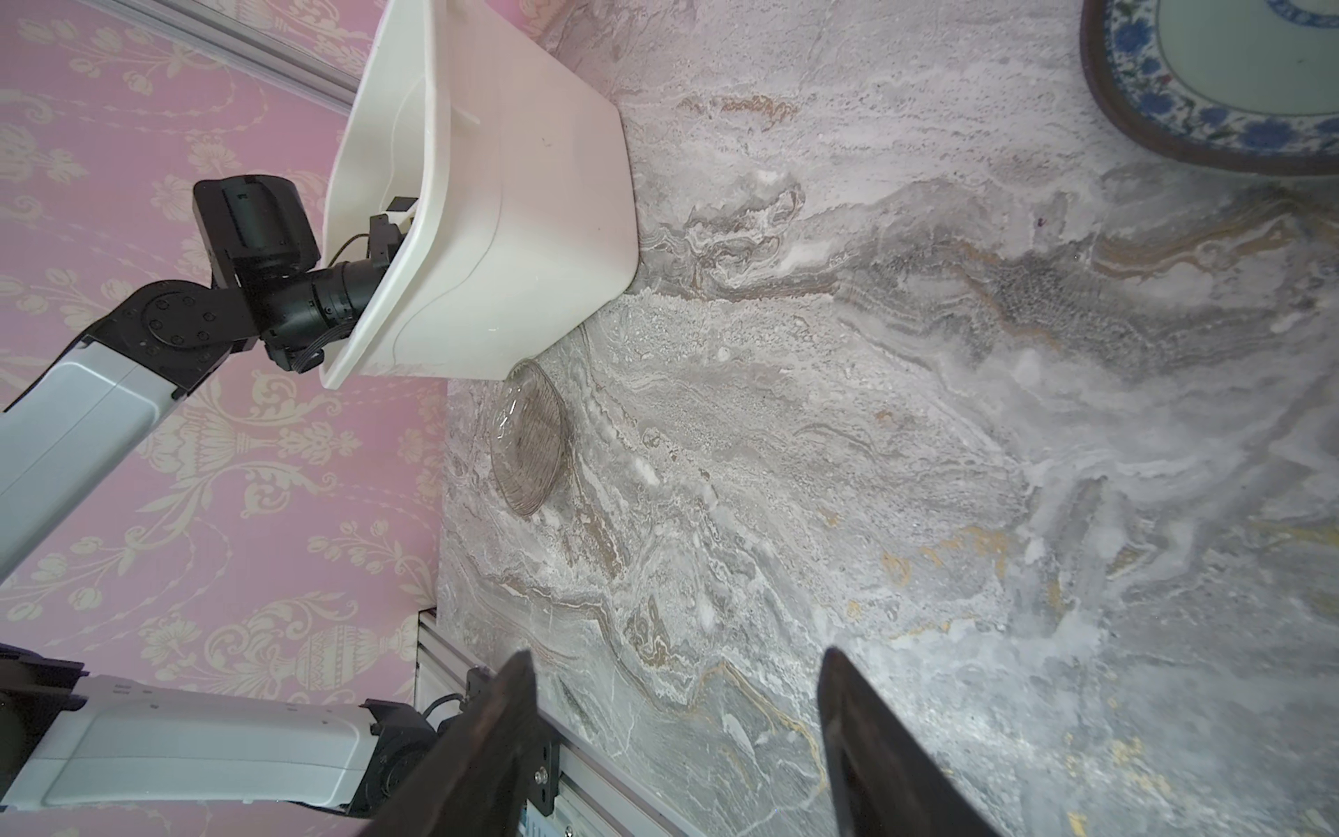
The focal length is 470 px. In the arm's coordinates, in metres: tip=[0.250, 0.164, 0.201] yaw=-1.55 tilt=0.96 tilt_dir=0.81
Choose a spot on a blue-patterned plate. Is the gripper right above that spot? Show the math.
Blue-patterned plate: pixel (1211, 77)
Where the gripper would land: (951, 562)
Offset right in the picture ≈ 0.104 m
Offset up in the picture ≈ 0.177 m
Picture right, in the arm's axes = (cos(yaw), sin(yaw)) = (cos(-1.55), sin(-1.55)) = (0.021, -1.000)
Picture up, in the arm's axes = (-sin(yaw), cos(yaw)) = (1.000, 0.021)
Move = offset right * picture right + offset up * picture up = 0.104 * (0.021, -1.000) + 0.177 * (1.000, 0.021) = (0.179, -0.100) m
New position = tip + move = (0.250, 0.164) + (0.179, -0.100) = (0.429, 0.064) m
Length of the move = sqrt(0.179^2 + (-0.100)^2) = 0.205 m
Lined up (within 0.02 m)? 0.205 >= 0.02, so no
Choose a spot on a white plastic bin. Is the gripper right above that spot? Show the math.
White plastic bin: pixel (481, 132)
Where the gripper would land: (951, 562)
Offset right in the picture ≈ -0.209 m
Offset up in the picture ≈ 0.245 m
Picture right, in the arm's axes = (cos(yaw), sin(yaw)) = (cos(-1.55), sin(-1.55)) = (0.021, -1.000)
Picture up, in the arm's axes = (-sin(yaw), cos(yaw)) = (1.000, 0.021)
Move = offset right * picture right + offset up * picture up = -0.209 * (0.021, -1.000) + 0.245 * (1.000, 0.021) = (0.241, 0.214) m
New position = tip + move = (0.250, 0.164) + (0.241, 0.214) = (0.491, 0.378) m
Length of the move = sqrt(0.241^2 + 0.214^2) = 0.322 m
Lined up (within 0.02 m)? 0.322 >= 0.02, so no
